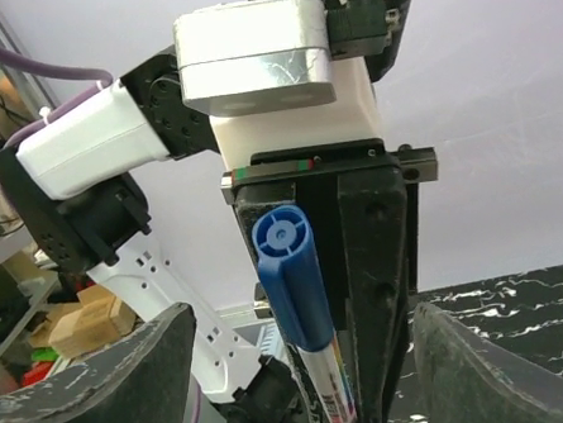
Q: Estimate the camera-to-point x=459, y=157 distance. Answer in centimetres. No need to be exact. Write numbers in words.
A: sixty-nine centimetres
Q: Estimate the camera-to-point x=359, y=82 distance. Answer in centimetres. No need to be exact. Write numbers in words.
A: sixteen centimetres
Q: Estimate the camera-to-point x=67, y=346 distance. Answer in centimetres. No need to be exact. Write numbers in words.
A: ninety-three centimetres
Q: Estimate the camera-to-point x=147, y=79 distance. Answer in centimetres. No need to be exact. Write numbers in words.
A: twenty-eight centimetres
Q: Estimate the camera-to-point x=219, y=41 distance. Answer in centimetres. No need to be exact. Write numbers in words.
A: fourteen centimetres
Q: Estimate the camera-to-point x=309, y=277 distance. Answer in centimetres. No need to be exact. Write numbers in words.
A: ten centimetres
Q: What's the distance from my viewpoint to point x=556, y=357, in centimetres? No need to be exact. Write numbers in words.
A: fifty-seven centimetres
